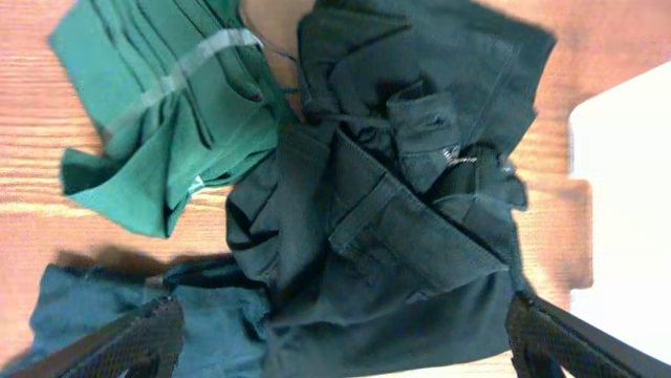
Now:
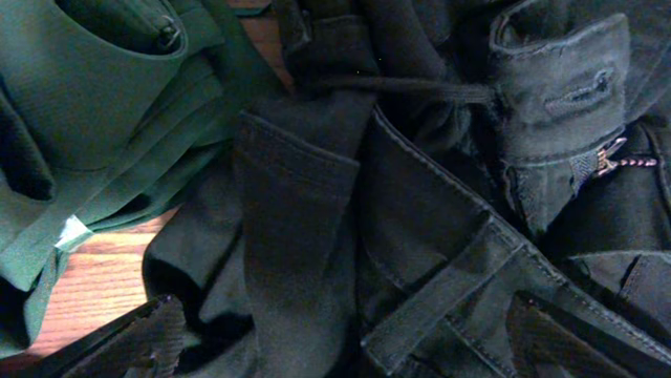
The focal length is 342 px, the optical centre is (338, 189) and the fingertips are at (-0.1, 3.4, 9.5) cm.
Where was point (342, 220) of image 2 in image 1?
[322, 174]
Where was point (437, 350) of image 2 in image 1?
[364, 241]
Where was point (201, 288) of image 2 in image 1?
[250, 220]
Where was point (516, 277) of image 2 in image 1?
[401, 204]
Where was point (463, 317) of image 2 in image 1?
[377, 225]
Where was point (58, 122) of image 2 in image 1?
[213, 122]
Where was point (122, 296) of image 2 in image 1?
[205, 230]
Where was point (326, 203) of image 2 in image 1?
[315, 165]
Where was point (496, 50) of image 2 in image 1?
[387, 105]
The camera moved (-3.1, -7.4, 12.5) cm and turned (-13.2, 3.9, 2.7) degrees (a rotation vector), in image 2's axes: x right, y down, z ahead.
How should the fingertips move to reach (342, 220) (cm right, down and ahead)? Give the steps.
In image 1: (322, 174)
Lens distortion: small
Corrected for the turn = (322, 174) rotated by (13.2, -3.9, -2.7) degrees = (295, 94)
Disparity in y = 94 - 220 = -126 px
Pixels from centre = 94 - 189 = -95 px
Depth = (focal length × move down - pixels from centre × move ahead) / disparity = (342 × (-7.4) - (-95) × 12.5) / (-126) = (-2530.8 - (-1187.5)) / (-126) = -1343.3 / (-126) = 10.7 cm
Right of the camera = (x - centre x) × depth / focal length = (342 - 338) × 10.7 / 342 = 0.1 cm
Down from the camera = (y - centre y) × depth / focal length = (220 - 189) × 10.7 / 342 = 1.0 cm
From the fingertips = (right, down, depth) - fingertips = (0.1, 1.0, 10.7) - (-0.1, 3.4, 9.5) = (0.2, -2.4, 1.2) cm
Between the fingers? no
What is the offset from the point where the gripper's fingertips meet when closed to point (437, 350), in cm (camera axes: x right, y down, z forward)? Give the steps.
In image 1: (364, 241)
Lens distortion: small
Corrected for the turn = (364, 241) rotated by (13.2, -3.9, -2.7) degrees = (341, 161)
Disparity in y = 161 - 350 = -189 px
Pixels from centre = 161 - 189 = -28 px
Depth = (focal length × move down - pixels from centre × move ahead) / disparity = (342 × (-7.4) - (-28) × 12.5) / (-189) = (-2530.8 - (-350)) / (-189) = -2180.8 / (-189) = 11.5 cm
Right of the camera = (x - centre x) × depth / focal length = (437 - 338) × 11.5 / 342 = 3.3 cm
Down from the camera = (y - centre y) × depth / focal length = (350 - 189) × 11.5 / 342 = 5.4 cm
From the fingertips = (right, down, depth) - fingertips = (3.3, 5.4, 11.5) - (-0.1, 3.4, 9.5) = (3.4, 2.0, 2.0) cm
Between the fingers? no
